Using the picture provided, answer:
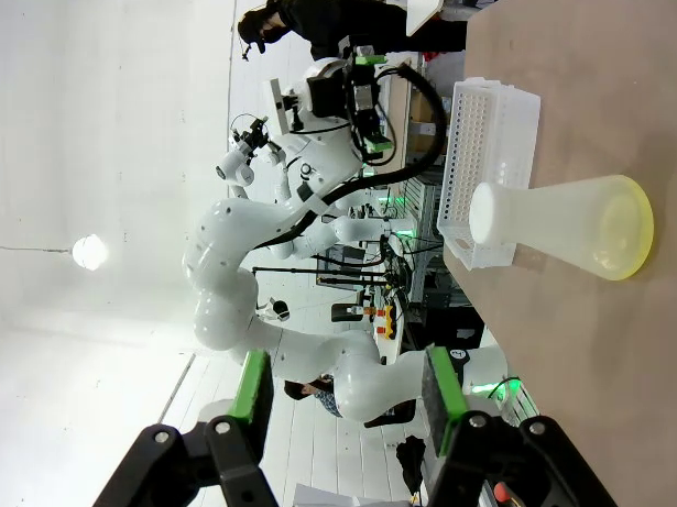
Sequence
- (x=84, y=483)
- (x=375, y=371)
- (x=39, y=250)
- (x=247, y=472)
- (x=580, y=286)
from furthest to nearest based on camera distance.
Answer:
(x=39, y=250) → (x=84, y=483) → (x=375, y=371) → (x=580, y=286) → (x=247, y=472)

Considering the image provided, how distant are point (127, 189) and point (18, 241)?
1.498 metres

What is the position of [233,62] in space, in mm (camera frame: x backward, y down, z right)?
(-3762, -2029, -1102)

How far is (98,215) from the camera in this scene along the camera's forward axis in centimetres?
413.1

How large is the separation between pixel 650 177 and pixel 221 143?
14.111ft

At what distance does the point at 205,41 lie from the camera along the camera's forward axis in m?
3.634

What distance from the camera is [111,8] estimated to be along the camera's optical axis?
3.269 metres

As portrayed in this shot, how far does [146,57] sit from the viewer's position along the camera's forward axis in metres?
3.595

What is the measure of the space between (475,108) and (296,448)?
2653 mm

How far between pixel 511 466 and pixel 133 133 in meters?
4.676

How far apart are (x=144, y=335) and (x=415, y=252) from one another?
3.196m

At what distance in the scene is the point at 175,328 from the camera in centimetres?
400.7

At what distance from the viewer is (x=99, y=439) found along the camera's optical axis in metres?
2.480

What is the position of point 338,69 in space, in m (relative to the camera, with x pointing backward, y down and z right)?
(-0.471, -0.236, 0.000)

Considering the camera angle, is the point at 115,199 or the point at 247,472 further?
the point at 115,199

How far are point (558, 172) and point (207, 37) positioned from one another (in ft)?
13.755

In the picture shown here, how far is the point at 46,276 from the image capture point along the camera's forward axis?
13.123 feet

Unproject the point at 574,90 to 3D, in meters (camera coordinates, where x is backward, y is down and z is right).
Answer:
(-0.408, -0.206, 0.296)

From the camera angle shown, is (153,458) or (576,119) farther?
(576,119)

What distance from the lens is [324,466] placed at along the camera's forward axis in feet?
8.256

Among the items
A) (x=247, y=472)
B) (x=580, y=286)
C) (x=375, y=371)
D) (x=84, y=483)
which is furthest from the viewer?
(x=84, y=483)

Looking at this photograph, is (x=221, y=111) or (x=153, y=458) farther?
(x=221, y=111)

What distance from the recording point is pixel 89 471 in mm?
2187
